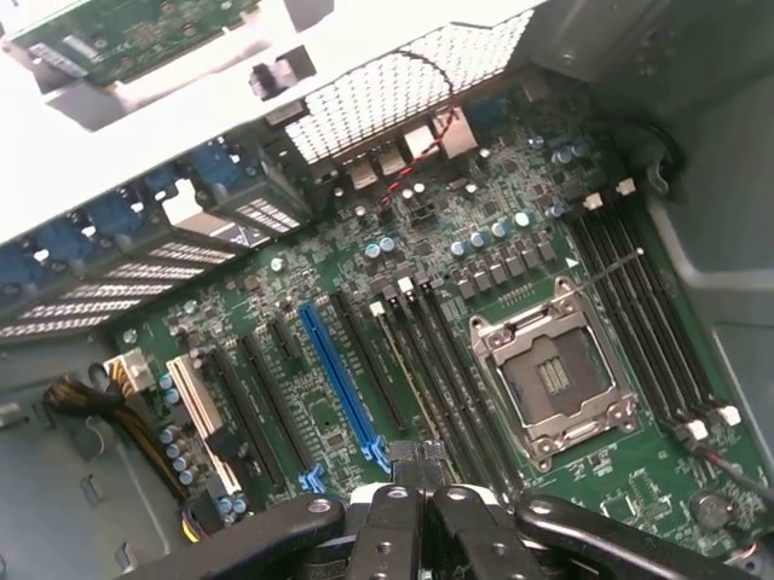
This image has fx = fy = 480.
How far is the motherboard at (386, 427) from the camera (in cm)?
28.9
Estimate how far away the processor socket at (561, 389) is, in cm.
28.9
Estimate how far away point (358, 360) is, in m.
0.288
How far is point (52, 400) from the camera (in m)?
0.222
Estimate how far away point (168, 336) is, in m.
0.290
